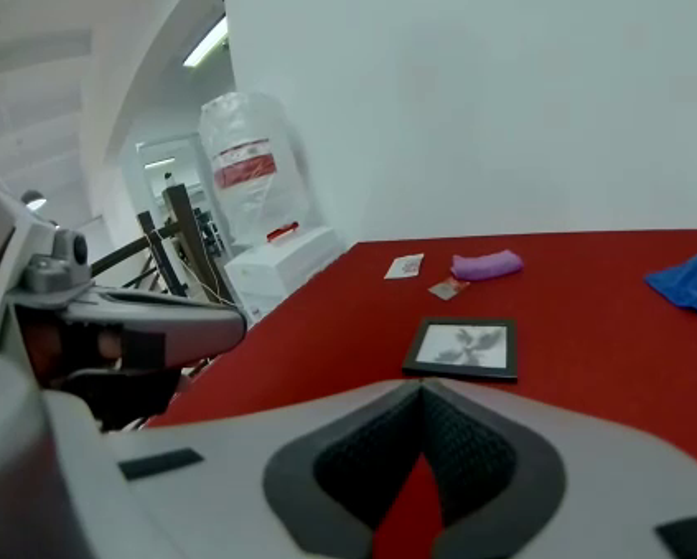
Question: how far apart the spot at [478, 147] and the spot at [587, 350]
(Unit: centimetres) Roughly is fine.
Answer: 54 cm

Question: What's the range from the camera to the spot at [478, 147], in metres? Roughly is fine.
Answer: 0.53 m

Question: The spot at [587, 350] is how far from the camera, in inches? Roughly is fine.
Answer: 9 in

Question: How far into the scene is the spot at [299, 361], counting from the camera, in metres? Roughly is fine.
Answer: 0.44 m

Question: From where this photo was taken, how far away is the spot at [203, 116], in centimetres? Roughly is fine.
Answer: 62 cm

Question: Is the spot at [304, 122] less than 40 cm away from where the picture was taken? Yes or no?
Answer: No

